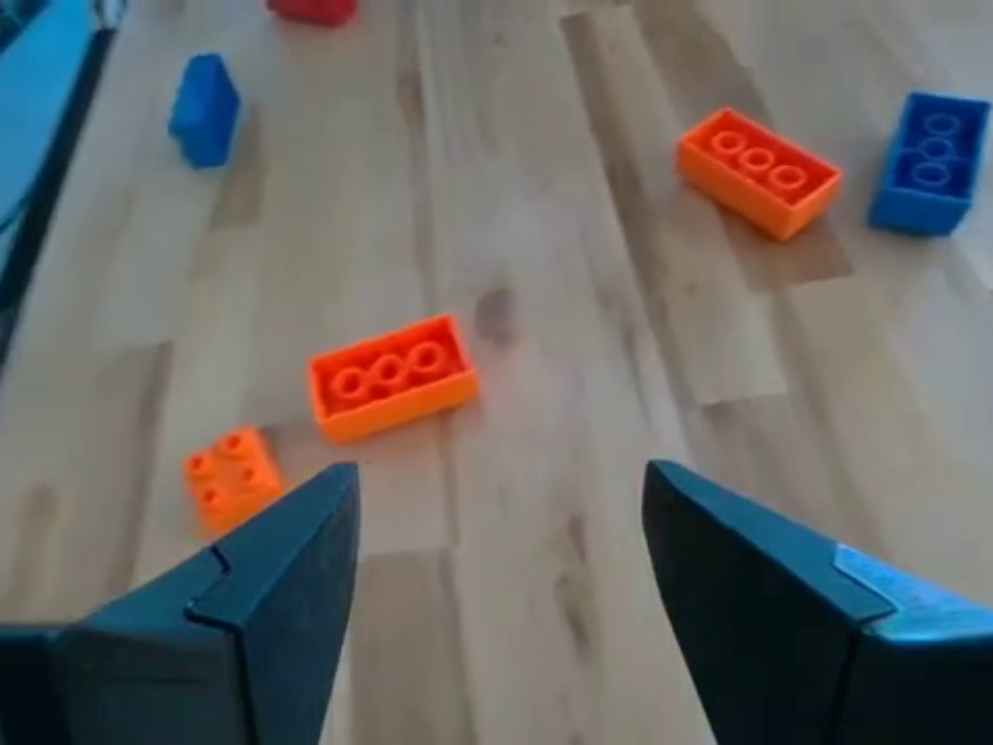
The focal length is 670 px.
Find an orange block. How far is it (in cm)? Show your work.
Position in the image: (394, 377)
Edges: (313, 405), (466, 354)
Apparent span = sqrt((466 - 313)^2 + (405 - 354)^2) = 161 px
Real span ≈ 6.4 cm
Depth = focal length * real span / apparent span = 670 * 6.4 / 161 = 26.6 cm
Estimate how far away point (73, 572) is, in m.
0.269
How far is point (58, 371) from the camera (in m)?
0.328
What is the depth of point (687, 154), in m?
0.309
